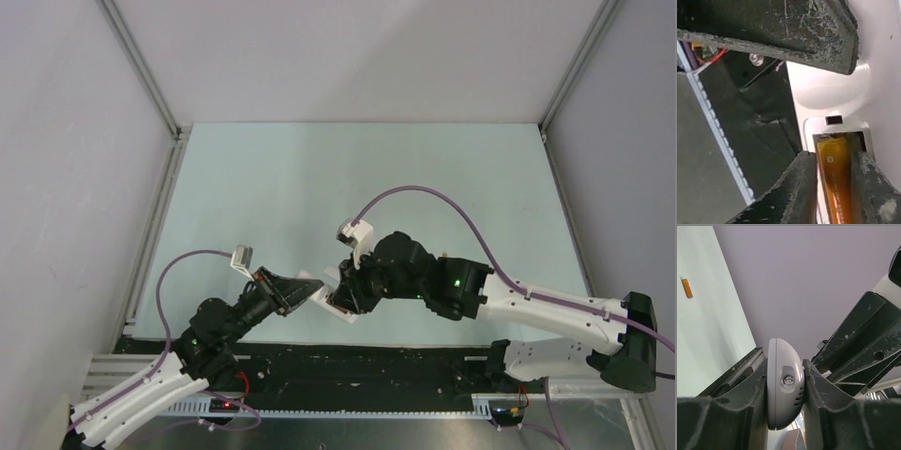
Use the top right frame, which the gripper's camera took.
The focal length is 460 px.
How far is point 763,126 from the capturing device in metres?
0.418

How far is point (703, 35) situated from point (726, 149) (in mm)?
292

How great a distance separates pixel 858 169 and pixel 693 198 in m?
0.358

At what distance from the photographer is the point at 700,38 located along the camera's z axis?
15.5 cm

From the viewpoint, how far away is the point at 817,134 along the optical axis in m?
0.155

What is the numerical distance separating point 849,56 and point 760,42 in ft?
0.110

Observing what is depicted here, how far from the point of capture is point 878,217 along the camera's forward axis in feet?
0.288

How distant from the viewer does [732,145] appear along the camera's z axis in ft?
1.425

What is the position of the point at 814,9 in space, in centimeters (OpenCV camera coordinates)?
(0.8, -3.0, 13.3)

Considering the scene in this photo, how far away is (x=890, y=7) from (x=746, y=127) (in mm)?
302

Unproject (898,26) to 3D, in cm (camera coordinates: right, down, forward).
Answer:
(3.4, -2.6, 13.8)

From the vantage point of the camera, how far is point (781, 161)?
1.329 ft

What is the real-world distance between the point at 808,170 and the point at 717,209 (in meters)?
0.334

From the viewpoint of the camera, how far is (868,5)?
135 millimetres

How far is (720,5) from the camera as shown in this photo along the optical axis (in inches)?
6.25

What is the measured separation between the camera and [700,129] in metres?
0.458

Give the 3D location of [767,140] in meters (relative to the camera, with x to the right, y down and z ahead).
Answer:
(-0.018, 0.026, 0.414)
